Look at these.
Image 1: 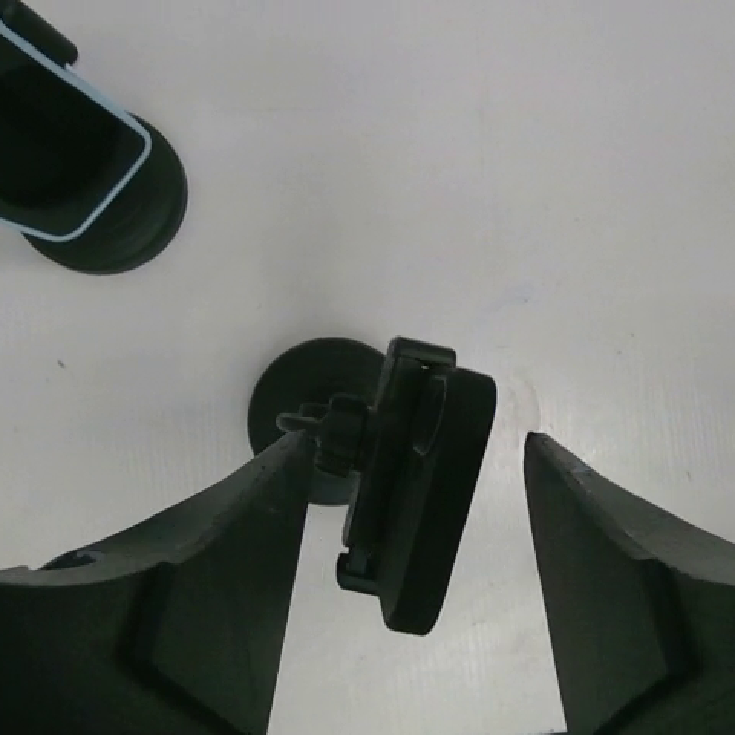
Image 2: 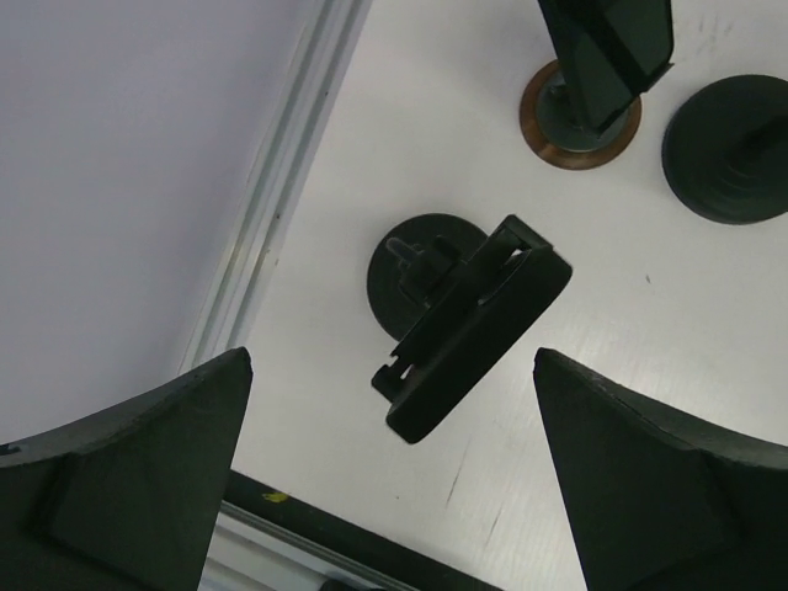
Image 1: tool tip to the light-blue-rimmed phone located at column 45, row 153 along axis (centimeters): 16.1
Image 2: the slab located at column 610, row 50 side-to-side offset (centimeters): 12.7 right
